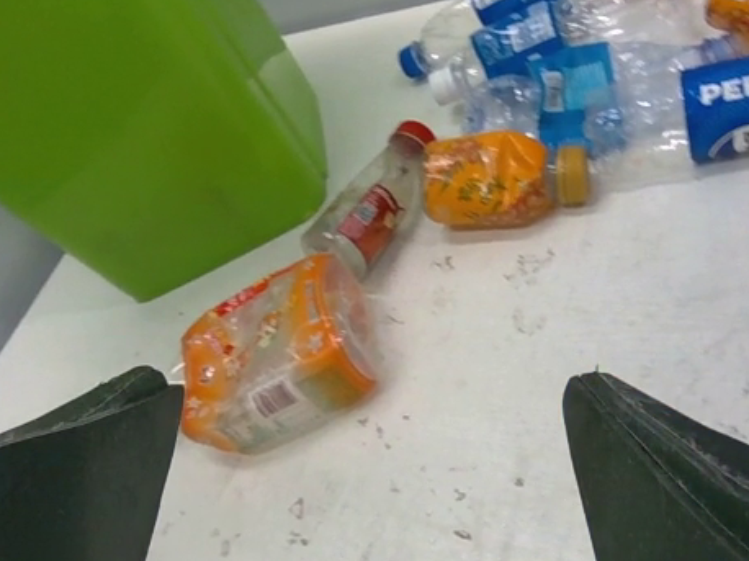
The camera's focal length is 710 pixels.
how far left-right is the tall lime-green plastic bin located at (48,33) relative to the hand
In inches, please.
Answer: left: 8.8 in
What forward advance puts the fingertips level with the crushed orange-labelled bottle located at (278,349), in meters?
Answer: approximately 0.199 m
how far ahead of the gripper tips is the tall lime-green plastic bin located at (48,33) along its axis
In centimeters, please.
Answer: approximately 36.1 cm
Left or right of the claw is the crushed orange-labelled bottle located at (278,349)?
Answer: left
